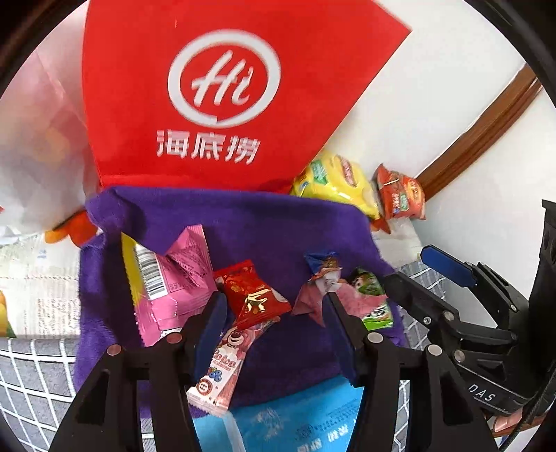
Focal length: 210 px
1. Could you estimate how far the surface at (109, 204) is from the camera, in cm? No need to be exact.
About 16 cm
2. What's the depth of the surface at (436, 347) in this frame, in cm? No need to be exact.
About 6 cm
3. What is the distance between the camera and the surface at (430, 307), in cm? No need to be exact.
About 9 cm
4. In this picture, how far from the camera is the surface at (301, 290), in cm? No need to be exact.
About 21 cm
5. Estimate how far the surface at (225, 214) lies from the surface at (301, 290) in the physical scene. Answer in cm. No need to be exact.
About 12 cm
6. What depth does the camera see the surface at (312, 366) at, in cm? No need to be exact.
About 18 cm
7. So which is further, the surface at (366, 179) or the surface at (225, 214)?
The surface at (366, 179)
